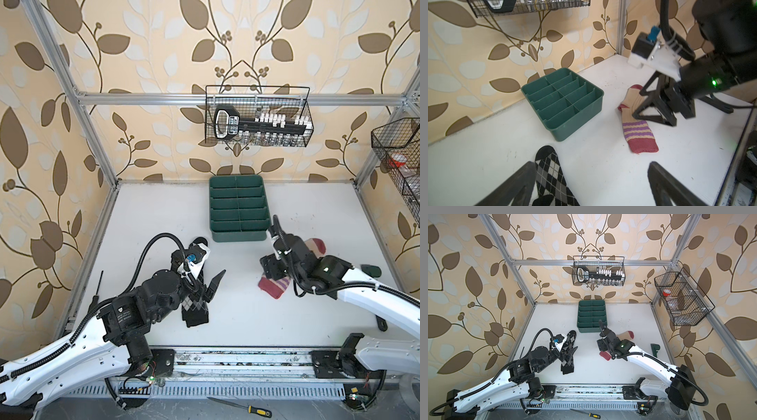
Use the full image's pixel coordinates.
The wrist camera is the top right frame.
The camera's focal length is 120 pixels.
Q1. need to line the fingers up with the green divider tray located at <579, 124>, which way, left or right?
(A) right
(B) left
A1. B

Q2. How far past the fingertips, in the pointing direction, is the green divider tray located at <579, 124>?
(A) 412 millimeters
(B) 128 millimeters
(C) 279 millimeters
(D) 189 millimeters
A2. C

